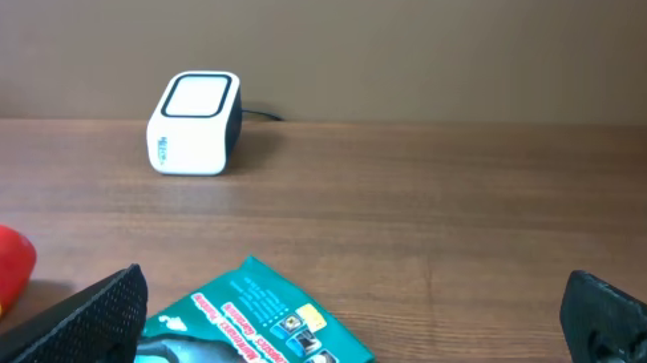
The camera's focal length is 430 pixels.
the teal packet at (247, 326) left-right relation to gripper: left
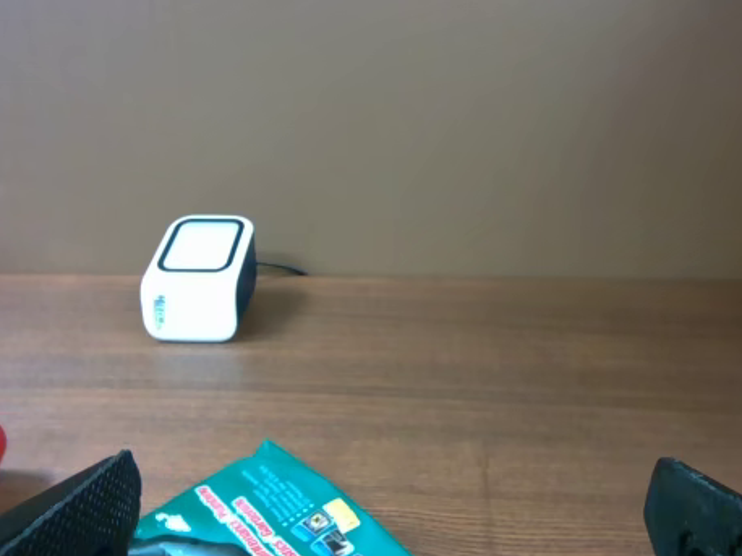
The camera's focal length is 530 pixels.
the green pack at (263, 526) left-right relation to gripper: left
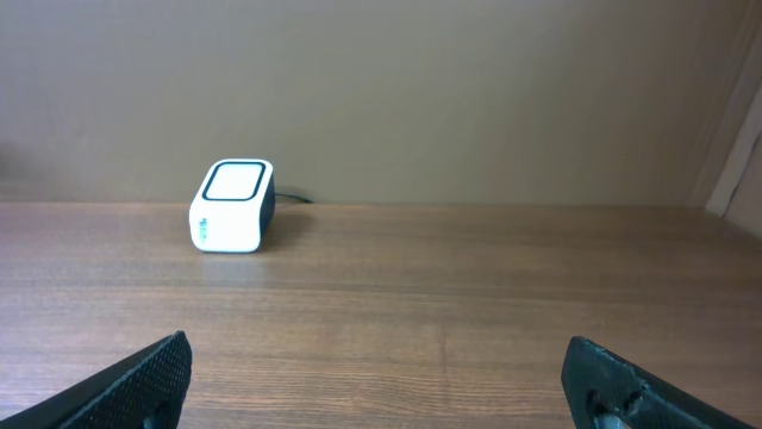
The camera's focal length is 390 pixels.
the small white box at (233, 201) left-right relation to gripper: left
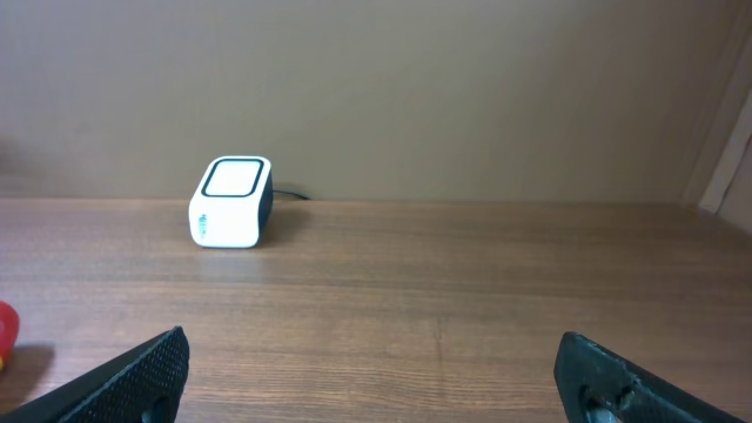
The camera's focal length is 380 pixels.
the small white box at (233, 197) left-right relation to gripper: left
